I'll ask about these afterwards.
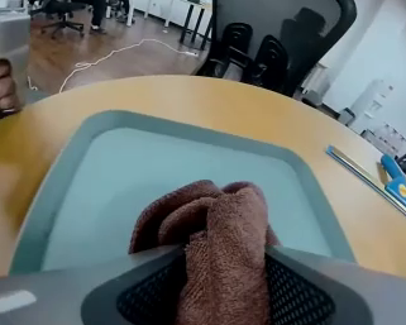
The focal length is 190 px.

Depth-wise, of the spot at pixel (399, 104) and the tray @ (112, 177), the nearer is the tray @ (112, 177).
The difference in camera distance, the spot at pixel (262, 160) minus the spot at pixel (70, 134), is 2.1 inches.
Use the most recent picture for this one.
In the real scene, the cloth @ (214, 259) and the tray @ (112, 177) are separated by 4.0 inches, point to point.
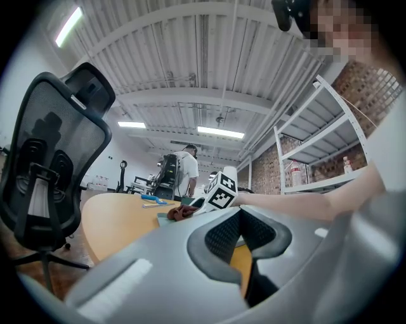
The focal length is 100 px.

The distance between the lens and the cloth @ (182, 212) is 11.1 inches.
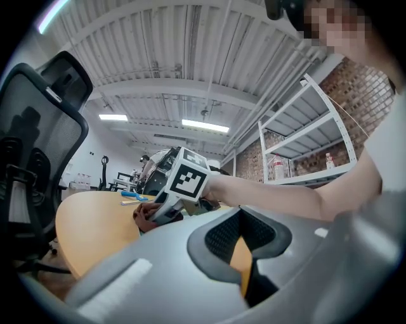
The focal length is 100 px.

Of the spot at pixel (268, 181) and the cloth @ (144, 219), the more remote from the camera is the spot at pixel (268, 181).
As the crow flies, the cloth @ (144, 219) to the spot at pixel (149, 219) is 0.5 inches.
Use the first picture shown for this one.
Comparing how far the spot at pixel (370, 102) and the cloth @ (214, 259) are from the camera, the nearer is the cloth @ (214, 259).
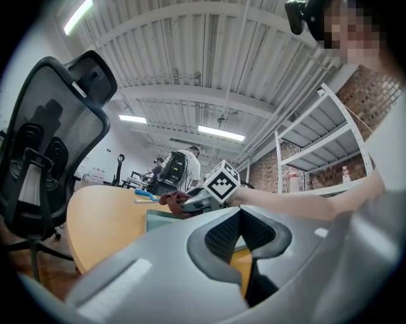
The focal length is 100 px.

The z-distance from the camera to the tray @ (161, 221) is 9.5 inches.
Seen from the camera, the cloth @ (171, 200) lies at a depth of 9.9 inches.
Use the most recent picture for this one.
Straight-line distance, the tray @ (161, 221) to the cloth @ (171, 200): 3.1 inches.
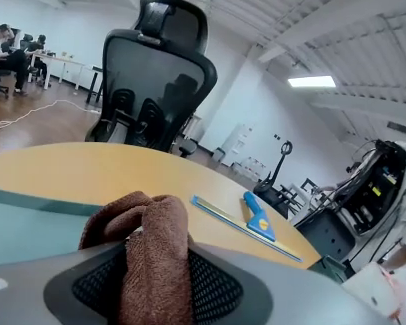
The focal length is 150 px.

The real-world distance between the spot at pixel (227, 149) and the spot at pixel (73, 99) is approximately 154.2 inches.
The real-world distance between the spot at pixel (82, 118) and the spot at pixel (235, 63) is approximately 143.8 inches.
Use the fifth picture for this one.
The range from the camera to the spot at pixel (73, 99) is 94.3 inches.
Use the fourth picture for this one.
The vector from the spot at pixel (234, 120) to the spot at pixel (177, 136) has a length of 83.2 inches.
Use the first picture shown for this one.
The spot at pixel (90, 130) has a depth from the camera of 6.3 inches.
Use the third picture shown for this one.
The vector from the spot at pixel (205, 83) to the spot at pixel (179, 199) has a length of 86.9 inches.
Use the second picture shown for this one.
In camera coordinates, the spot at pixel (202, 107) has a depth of 93.0 inches.
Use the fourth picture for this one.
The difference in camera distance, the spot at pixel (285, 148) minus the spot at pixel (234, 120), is -29.8 inches.
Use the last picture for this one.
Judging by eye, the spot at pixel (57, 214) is 4.3 inches from the camera.
